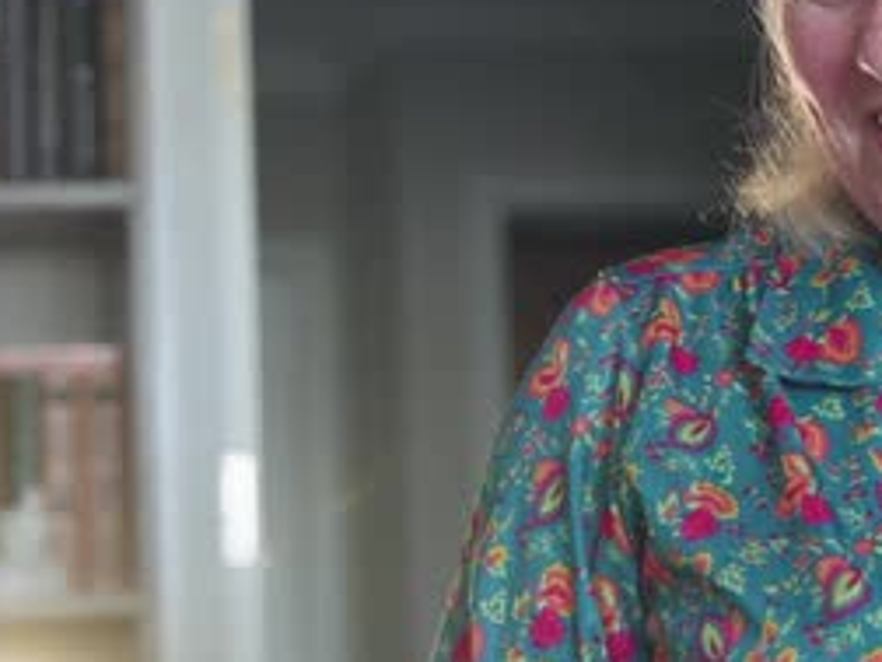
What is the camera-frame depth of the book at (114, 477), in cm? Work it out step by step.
Edge pixels: (112, 386), (111, 594)
Real size across the view ≈ 21.9 cm
Size in the image = √((112 - 111)² + (594 - 386)²) = 208 px
Focal length ≈ 2550 px
Distance from the camera = focal length · real size / size in the image = 2550 · 21.9 / 208 = 268.5 cm
